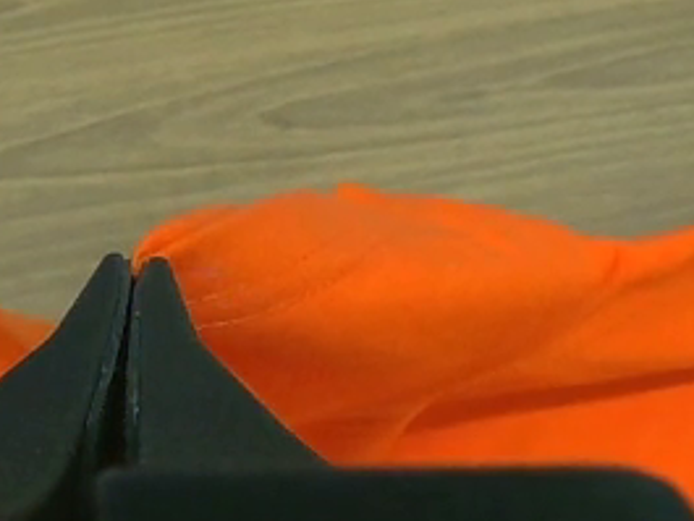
**Question:** Give me the depth of point (3, 134).
**Answer:** Roughly 37.3 cm from the viewpoint.

**Question:** How far does the camera sit from point (394, 166)?
**Answer:** Somewhere near 39.5 cm.

**Question:** In this picture, how far from the camera is point (561, 294)?
**Answer:** It's 34.7 cm away.

**Question:** What distance separates point (603, 239) from the camera?
**Answer:** It's about 36.3 cm away.

**Question:** Work out how far point (1, 108) is from the camera's viewpoint.
**Answer:** It's roughly 37.7 cm from the lens.

**Question:** How far from the camera would you say point (69, 250) is?
**Answer:** Point (69, 250) sits about 36.2 cm away.

**Question:** depth of point (95, 147)
**Answer:** Roughly 37.7 cm.

